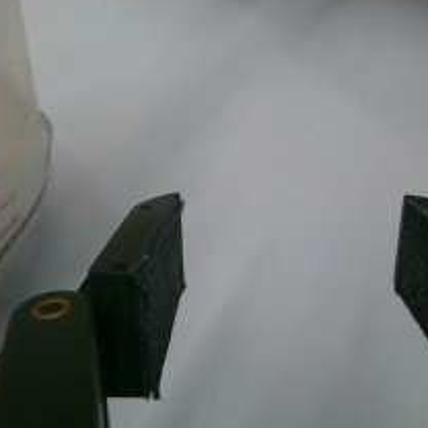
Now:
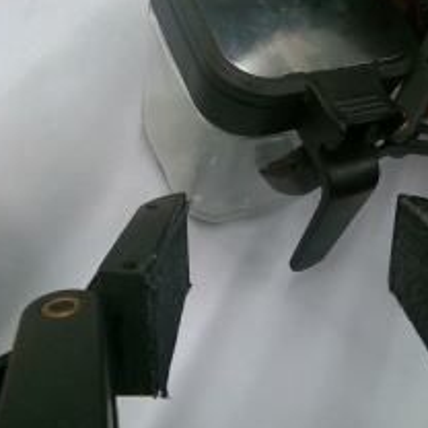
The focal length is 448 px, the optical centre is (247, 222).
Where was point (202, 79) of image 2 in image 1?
moved
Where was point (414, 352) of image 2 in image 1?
out of view
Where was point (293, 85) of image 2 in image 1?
moved
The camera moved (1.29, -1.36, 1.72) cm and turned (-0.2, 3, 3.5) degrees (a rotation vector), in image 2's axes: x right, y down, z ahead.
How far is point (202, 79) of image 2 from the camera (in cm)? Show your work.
In image 1: it moved, so can't triangulate
Depth ≈ 13.1 cm
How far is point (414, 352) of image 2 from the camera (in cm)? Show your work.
In image 1: out of view, so can't triangulate
Depth ≈ 19.6 cm
